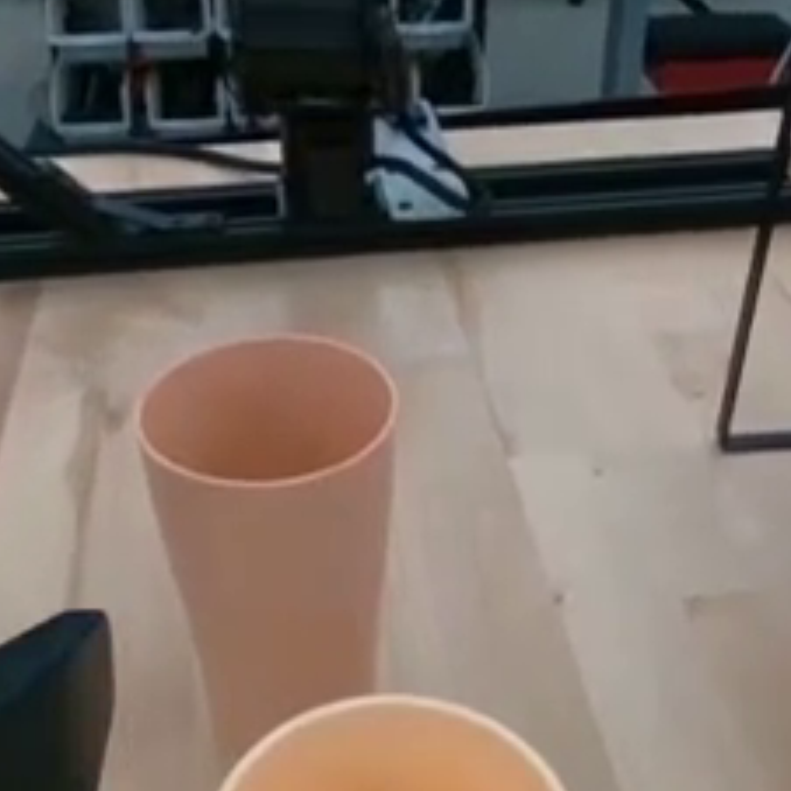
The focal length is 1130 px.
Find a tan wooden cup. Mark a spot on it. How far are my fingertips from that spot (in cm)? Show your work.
Where the fingertips would meet: pixel (472, 654), depth ≈ 10.9 cm
Tan wooden cup: pixel (267, 418), depth ≈ 36.6 cm
Forward = object depth − fingertip depth = 36.6 − 10.9 = 25.7 cm
Right of the fingertips ≈ -4.1 cm
Down from the fingertips ≈ -3.3 cm
Total distance = √(forward² + right² + down²) = √(25.7² + (-4.1)² + (-3.3)²) = 26.2 cm
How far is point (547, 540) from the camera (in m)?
0.473
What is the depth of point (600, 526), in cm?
47.9
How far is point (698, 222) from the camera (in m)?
0.695
